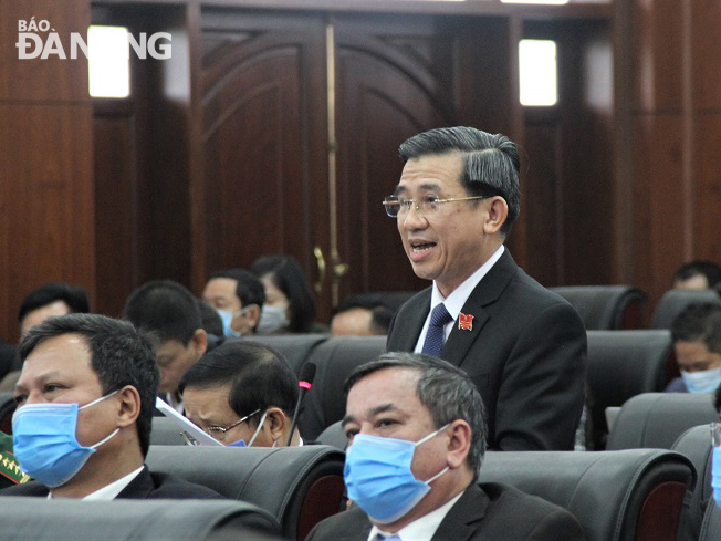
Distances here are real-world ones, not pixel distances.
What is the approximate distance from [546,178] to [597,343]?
260 inches

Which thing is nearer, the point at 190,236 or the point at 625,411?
the point at 625,411

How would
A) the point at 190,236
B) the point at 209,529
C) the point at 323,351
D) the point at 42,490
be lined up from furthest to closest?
the point at 190,236 > the point at 323,351 > the point at 42,490 > the point at 209,529

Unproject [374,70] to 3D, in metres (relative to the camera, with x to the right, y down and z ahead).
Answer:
(0.08, -1.21, 16.25)

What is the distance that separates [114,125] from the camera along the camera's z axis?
15.2 metres

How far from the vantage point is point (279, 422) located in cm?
641

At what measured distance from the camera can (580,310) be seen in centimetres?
1294

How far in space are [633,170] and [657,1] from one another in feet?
3.51

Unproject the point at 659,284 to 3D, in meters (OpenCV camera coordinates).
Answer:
(1.88, 0.09, 17.00)

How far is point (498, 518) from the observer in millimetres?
4426

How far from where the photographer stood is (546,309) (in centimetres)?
539

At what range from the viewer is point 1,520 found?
314 cm

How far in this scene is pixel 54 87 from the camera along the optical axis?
13.7 m

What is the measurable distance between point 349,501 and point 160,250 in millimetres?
10201

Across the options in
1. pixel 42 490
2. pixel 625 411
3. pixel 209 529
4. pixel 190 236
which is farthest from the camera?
pixel 190 236

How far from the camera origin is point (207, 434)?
20.4 feet

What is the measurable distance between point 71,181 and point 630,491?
937cm

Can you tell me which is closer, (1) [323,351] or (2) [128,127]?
(1) [323,351]

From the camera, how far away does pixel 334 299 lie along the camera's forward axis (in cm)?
1598

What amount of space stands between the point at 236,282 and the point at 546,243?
4928 millimetres

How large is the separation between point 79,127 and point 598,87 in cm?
439

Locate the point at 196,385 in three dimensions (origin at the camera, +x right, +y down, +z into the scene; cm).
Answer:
(-39, 27, 645)
